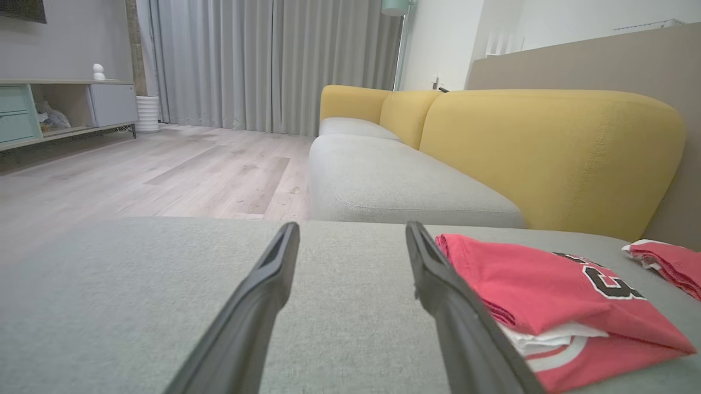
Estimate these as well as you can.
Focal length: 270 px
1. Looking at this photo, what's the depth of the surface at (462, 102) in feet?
about 4.1 feet
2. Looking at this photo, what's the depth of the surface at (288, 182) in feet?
about 5.7 feet
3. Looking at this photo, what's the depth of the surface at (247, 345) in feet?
about 0.2 feet
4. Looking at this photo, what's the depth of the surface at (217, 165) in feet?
about 6.3 feet
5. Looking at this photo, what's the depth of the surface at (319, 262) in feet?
about 1.1 feet
